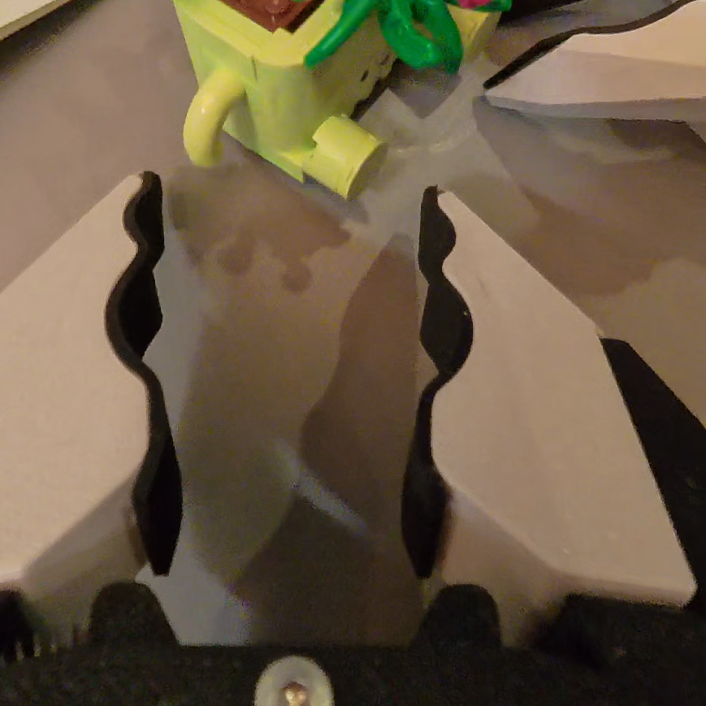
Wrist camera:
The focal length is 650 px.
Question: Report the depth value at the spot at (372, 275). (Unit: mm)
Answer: 160 mm.

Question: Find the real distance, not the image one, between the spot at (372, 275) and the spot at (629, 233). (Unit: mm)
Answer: 71 mm.

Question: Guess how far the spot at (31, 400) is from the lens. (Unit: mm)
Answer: 80 mm.

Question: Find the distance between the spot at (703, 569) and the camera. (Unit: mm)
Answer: 70 mm.

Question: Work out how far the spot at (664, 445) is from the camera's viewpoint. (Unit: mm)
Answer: 82 mm.

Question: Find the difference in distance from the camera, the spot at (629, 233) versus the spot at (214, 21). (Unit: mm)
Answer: 62 mm.

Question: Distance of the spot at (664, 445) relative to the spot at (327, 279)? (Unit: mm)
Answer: 92 mm.

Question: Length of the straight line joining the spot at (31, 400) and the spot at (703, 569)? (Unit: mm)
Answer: 76 mm.

